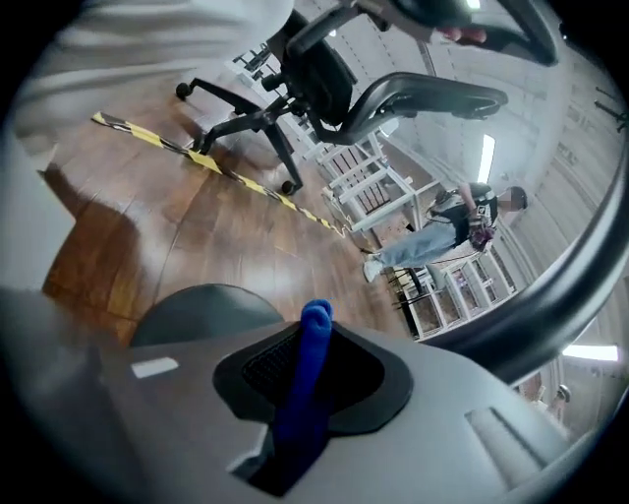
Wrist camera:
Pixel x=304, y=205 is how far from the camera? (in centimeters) 76.2 centimeters
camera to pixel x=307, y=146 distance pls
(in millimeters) 2161 millimeters
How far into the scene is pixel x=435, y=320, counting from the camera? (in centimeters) 227.2 centimeters
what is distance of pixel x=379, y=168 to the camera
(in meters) 1.708 meters
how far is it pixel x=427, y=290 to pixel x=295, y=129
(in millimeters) 3486 millimeters
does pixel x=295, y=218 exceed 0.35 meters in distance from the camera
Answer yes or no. yes
